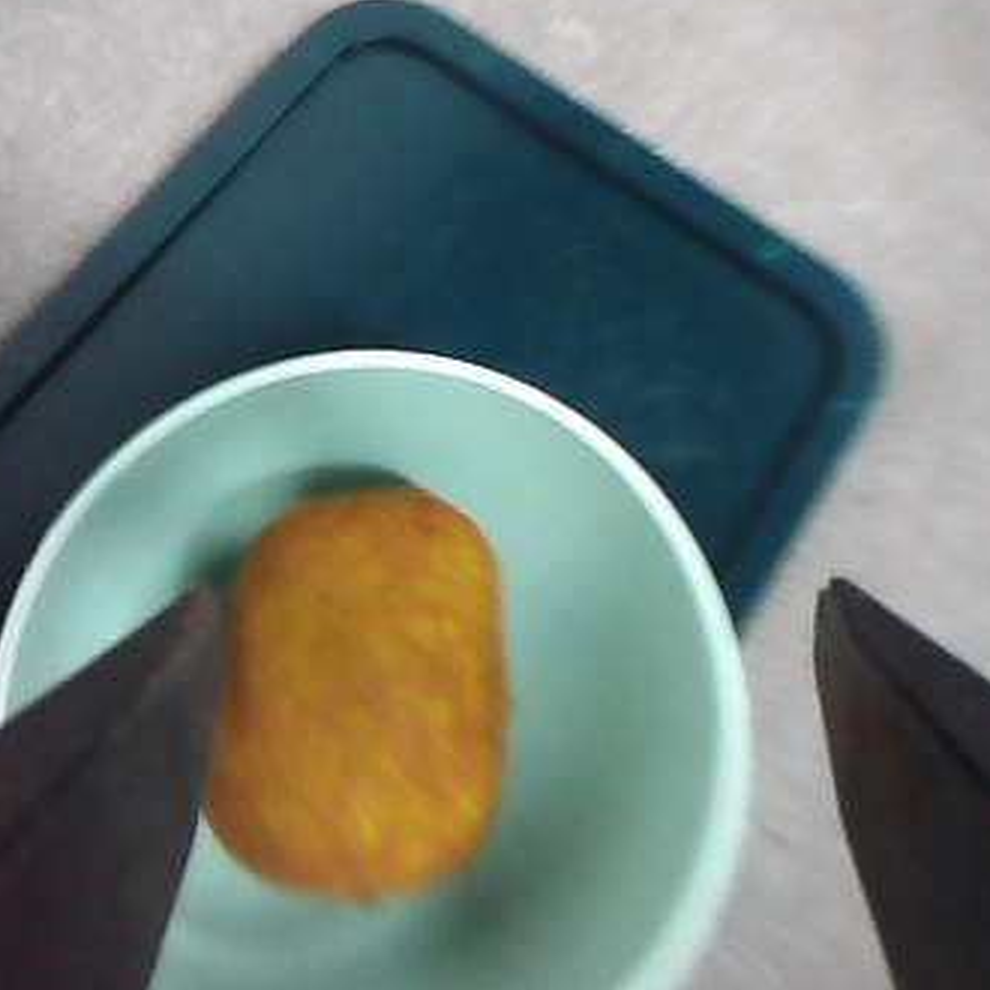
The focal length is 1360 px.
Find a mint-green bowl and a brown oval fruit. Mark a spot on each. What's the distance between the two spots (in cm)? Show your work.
Mint-green bowl: at (679, 571), depth ≈ 24.2 cm
Brown oval fruit: at (358, 691), depth ≈ 23.1 cm
Offset in the image plane ≈ 5.8 cm
Depth offset = 24.2 − 23.1 = 1.1 cm
Total distance = √(offset in the image plane² + depth offset²) = √(5.8² + 1.1²) = 5.9 cm
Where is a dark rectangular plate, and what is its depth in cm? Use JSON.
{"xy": [445, 208], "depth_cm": 32.4}
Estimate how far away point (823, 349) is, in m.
0.32
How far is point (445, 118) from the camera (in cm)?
33.4
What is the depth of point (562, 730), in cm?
26.6
